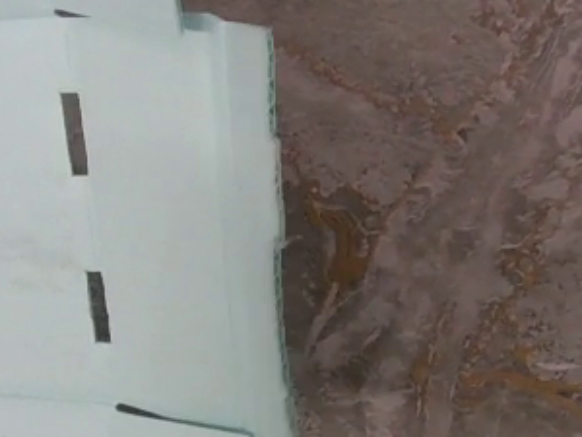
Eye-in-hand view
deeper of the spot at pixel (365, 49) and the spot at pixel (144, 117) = The spot at pixel (365, 49).
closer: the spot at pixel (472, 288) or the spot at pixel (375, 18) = The spot at pixel (472, 288).
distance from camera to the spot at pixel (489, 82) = 23.0 centimetres.
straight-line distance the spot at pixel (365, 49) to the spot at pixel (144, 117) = 9.9 centimetres.
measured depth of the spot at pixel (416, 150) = 22.7 centimetres.
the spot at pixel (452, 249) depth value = 21.4 centimetres.
